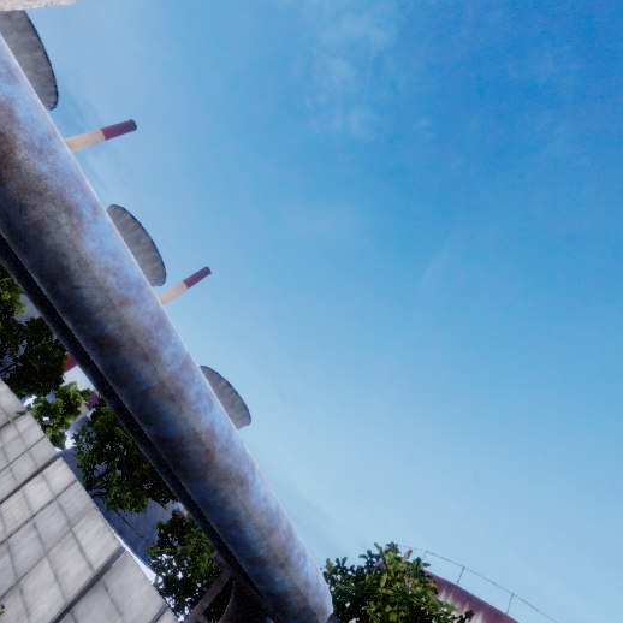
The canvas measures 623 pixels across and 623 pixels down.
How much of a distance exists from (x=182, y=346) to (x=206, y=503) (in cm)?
133

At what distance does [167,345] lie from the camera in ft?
8.84

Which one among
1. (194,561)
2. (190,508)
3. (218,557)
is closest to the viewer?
(190,508)

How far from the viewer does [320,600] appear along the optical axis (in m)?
4.05

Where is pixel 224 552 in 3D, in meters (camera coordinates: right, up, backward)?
(-0.98, -2.64, -4.39)

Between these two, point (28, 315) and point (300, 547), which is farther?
point (28, 315)

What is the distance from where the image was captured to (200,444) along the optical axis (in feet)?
9.63

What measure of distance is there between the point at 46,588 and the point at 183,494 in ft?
41.8

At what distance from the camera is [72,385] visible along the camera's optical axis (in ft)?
88.9

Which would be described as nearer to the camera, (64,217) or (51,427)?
(64,217)

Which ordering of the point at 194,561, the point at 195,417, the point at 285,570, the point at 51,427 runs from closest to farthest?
the point at 195,417 < the point at 285,570 < the point at 194,561 < the point at 51,427

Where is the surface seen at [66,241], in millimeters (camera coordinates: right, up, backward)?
(-1448, 419, -2182)

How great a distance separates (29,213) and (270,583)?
11.9 feet

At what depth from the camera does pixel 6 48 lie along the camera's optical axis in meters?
1.98

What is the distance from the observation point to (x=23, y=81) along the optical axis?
6.64 ft

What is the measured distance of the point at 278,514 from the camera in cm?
361

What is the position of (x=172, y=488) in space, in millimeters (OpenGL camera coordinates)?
(-1422, -1776, -3959)

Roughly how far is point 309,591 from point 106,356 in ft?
10.1

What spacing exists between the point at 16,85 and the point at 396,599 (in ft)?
37.3

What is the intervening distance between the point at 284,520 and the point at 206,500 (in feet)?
2.97

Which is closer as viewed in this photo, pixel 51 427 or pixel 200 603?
pixel 200 603

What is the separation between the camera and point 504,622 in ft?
194

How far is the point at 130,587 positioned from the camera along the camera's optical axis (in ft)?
37.2
